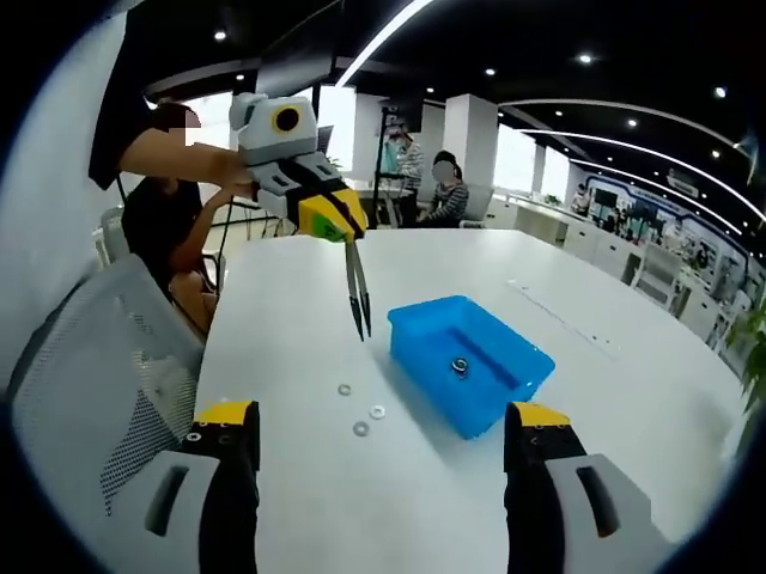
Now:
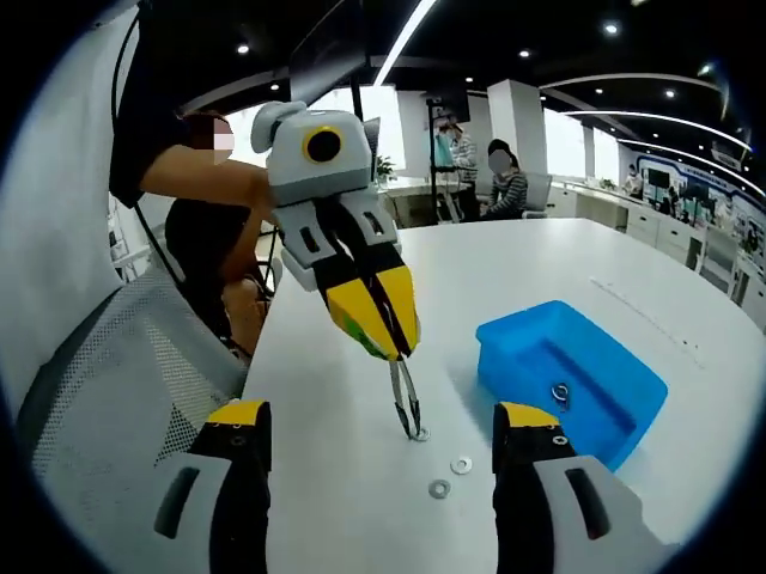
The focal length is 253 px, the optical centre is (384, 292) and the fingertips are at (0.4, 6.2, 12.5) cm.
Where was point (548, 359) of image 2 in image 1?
[453, 341]
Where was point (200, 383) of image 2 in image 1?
[165, 368]
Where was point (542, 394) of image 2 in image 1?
[443, 365]
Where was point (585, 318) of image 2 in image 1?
[484, 310]
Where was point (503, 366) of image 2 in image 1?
[411, 343]
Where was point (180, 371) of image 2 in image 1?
[147, 355]
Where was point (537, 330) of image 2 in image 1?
[444, 319]
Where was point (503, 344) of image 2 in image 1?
[412, 327]
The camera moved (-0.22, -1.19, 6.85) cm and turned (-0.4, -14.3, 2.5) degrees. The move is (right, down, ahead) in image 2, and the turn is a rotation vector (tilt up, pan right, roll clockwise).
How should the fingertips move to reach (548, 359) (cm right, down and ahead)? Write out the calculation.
Same point in image 1: (453, 341)
Lens distortion: too large to triangulate
Depth by eye ≈ 22.1 cm
Right of the camera ≈ 17.4 cm
Down from the camera ≈ 7.1 cm
From the fingertips = (right, down, depth) - fingertips = (17.4, 7.1, 22.1) - (0.4, 6.2, 12.5) = (17.0, 0.9, 9.6) cm
Would the fingertips close on that exact spot? no
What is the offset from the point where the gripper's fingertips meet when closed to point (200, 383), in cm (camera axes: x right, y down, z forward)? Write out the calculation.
Same point in image 1: (165, 368)
Lens distortion: too large to triangulate
Depth by eye ≈ 20.4 cm
Right of the camera ≈ -19.6 cm
Down from the camera ≈ 9.7 cm
From the fingertips = (right, down, depth) - fingertips = (-19.6, 9.7, 20.4) - (0.4, 6.2, 12.5) = (-20.0, 3.5, 7.9) cm
Would the fingertips close on that exact spot? no
